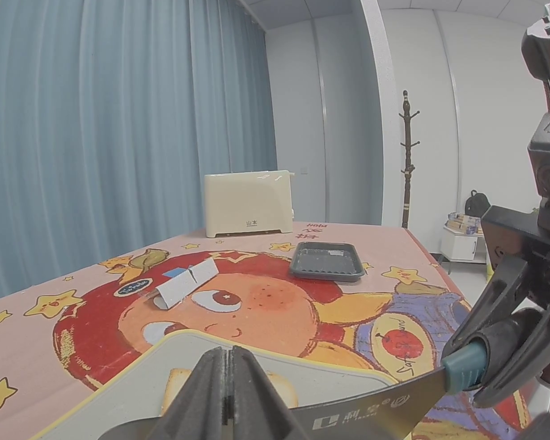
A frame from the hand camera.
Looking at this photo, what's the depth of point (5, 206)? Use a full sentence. The camera sees point (5, 206) at a depth of 41.2 cm.
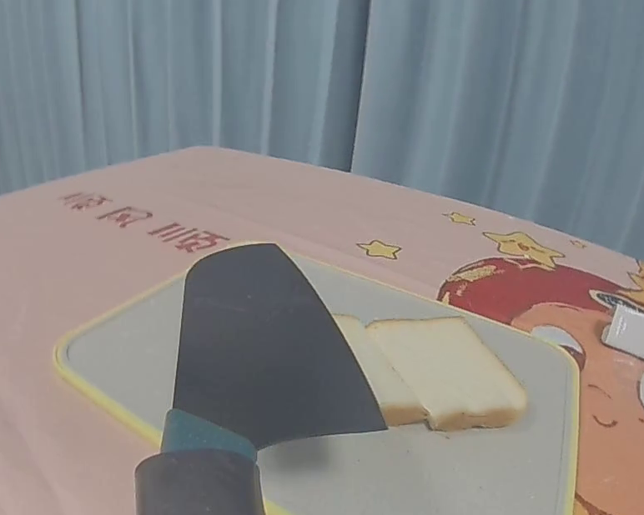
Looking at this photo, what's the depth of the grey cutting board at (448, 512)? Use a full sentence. The camera sees the grey cutting board at (448, 512) at a depth of 15.3 cm.
